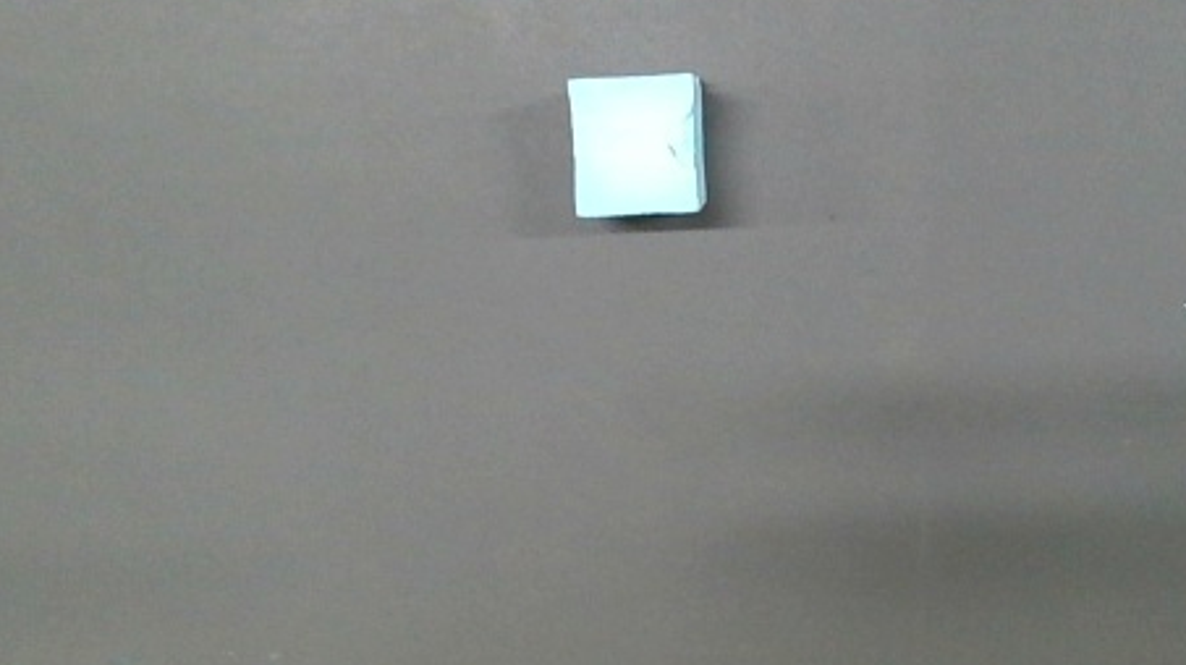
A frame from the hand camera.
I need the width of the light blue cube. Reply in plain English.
The real-world width of the light blue cube is close to 0.06 metres.
